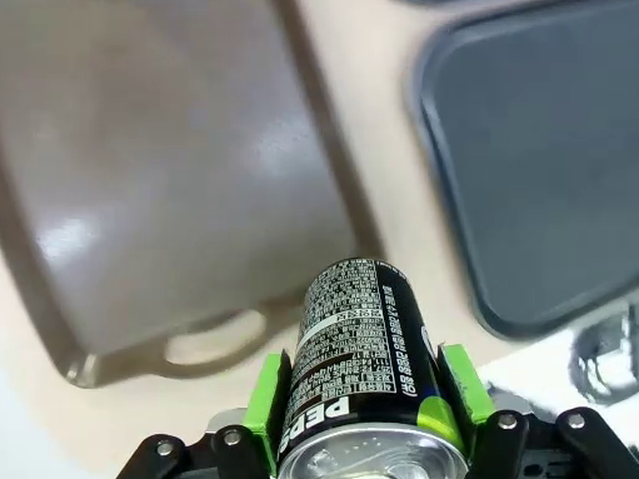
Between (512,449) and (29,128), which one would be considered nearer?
(512,449)

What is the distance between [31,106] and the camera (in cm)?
30.0

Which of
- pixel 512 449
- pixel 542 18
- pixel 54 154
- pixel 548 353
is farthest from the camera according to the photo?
pixel 548 353

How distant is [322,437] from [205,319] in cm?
25.5

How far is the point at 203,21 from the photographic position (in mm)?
288

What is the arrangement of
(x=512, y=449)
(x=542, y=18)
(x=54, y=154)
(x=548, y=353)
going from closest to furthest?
(x=512, y=449) → (x=542, y=18) → (x=54, y=154) → (x=548, y=353)

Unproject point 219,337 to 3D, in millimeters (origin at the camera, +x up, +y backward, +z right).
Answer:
(-76, -343, -78)

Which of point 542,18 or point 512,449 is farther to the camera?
point 542,18

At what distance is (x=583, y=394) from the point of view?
534 mm

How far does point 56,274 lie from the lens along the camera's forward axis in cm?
33.2

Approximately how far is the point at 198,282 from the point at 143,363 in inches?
3.30

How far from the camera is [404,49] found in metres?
0.297

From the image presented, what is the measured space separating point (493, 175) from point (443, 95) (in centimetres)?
7.0

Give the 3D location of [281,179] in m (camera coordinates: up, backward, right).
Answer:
(0.042, -0.315, -0.026)

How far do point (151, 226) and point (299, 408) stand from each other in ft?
0.799

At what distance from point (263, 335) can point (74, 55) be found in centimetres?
25.7

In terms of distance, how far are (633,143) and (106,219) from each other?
0.427 meters

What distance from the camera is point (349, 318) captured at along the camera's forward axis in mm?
155

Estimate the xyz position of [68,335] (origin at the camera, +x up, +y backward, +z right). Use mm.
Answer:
(-81, -340, -215)

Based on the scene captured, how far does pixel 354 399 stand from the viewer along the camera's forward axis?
11.1cm

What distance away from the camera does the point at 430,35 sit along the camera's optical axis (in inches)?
11.58

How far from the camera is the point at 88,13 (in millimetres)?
283

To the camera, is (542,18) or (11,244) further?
(11,244)
